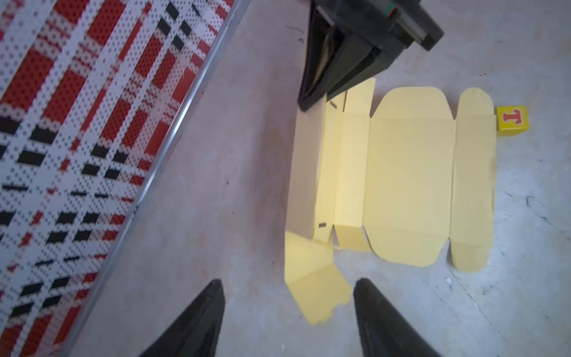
Depth to point (x=400, y=41), please.
A) 6 cm B) 28 cm C) 13 cm
C
Say whether point (x=165, y=127) sits closer to the lens than point (x=460, y=160) does.
A) No B) Yes
A
depth of point (x=110, y=79)
A) 32 cm B) 17 cm C) 9 cm D) 58 cm
A
